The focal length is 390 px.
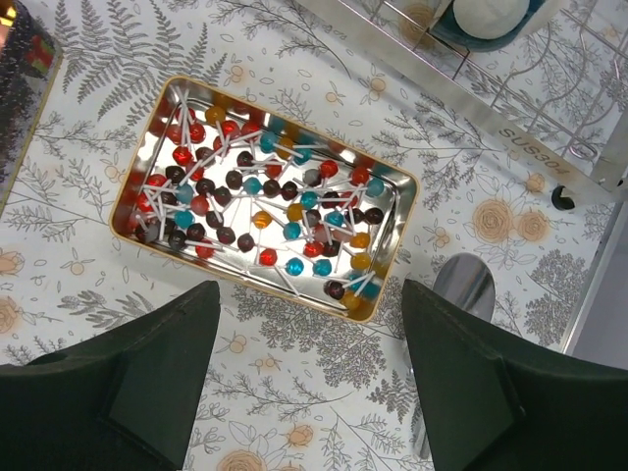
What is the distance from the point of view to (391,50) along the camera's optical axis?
10.46 inches

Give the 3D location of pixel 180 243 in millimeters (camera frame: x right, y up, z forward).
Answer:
(-100, -3, 286)

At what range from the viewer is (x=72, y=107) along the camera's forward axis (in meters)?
0.29

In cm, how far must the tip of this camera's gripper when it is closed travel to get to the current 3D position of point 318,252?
15.7

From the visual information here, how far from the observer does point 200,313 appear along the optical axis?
12.5 centimetres

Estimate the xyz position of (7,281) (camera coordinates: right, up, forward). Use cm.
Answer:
(-22.5, -3.0, 27.9)

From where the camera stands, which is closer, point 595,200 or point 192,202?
point 192,202

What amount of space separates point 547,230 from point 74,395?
38.9 centimetres

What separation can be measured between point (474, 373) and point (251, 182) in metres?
0.24

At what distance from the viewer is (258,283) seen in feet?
1.00

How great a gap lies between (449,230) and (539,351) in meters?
0.27

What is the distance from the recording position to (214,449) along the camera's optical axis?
30.6 cm

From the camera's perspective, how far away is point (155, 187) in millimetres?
269

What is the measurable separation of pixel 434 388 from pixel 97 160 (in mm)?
286

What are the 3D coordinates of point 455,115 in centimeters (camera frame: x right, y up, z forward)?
(12.4, 10.9, 33.7)

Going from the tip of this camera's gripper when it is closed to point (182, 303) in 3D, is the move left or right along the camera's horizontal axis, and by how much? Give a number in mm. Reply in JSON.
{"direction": "left", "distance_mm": 38}

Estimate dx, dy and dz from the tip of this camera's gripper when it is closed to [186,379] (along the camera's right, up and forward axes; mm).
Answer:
(-36, -22, -37)

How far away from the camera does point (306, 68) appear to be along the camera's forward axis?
315mm

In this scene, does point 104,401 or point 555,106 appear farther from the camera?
point 555,106

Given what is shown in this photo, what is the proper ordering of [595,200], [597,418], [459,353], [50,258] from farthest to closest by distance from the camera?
[595,200] > [50,258] > [459,353] > [597,418]

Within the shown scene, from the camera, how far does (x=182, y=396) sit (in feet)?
0.35

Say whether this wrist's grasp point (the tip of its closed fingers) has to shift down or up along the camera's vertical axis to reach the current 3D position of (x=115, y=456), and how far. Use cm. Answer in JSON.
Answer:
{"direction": "down", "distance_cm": 2.3}

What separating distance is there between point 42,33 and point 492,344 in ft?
1.06

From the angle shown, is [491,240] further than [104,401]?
Yes

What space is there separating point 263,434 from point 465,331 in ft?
0.88

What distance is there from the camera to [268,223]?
0.30 metres

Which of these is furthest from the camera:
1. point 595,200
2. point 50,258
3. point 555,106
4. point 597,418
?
point 555,106
